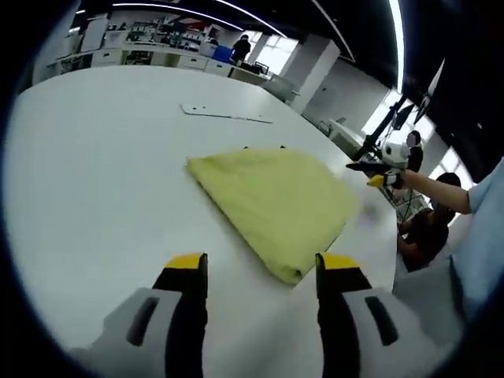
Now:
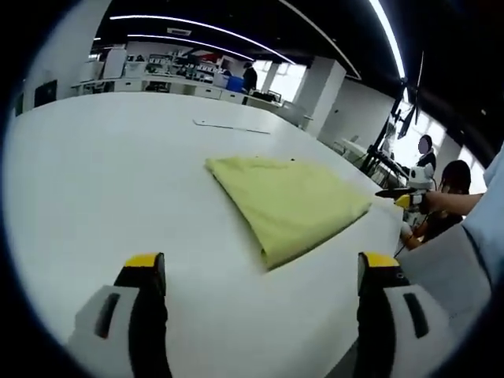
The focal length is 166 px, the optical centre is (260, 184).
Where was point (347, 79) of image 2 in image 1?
[340, 60]
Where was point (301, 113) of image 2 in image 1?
[289, 88]
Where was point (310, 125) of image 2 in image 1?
[296, 100]
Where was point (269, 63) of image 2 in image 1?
[259, 34]
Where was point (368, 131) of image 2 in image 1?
[357, 115]
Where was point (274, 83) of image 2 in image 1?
[262, 54]
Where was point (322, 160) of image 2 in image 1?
[326, 159]
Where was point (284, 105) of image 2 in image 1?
[272, 79]
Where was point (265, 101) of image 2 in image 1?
[253, 74]
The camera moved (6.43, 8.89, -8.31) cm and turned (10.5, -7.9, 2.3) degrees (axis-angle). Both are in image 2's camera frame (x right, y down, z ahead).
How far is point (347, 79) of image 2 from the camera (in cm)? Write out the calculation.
Match in image 1: (340, 60)
Lens distortion: too large to triangulate
Depth by eye ≈ 391.9 cm
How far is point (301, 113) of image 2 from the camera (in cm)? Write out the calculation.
Match in image 1: (289, 88)
Lens distortion: too large to triangulate
Depth by eye ≈ 272.2 cm
